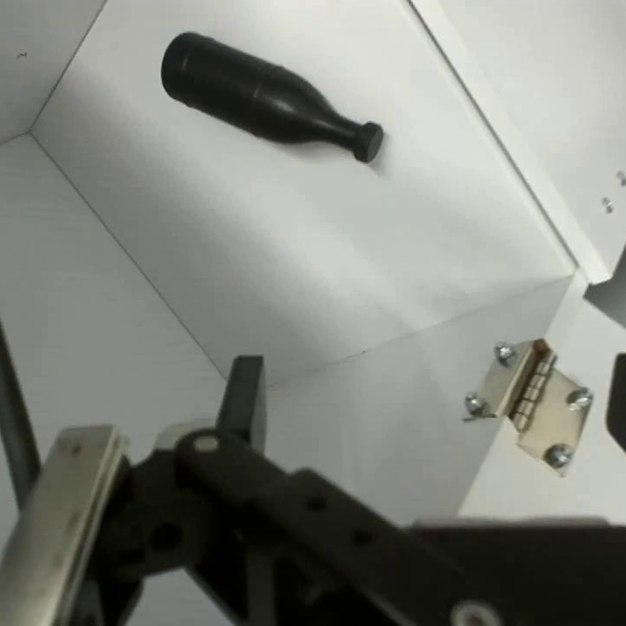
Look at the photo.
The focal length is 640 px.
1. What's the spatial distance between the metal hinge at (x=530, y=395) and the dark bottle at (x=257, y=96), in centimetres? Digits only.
17.9
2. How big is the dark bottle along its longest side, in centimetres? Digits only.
11.3
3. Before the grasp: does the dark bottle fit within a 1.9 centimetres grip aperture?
nope
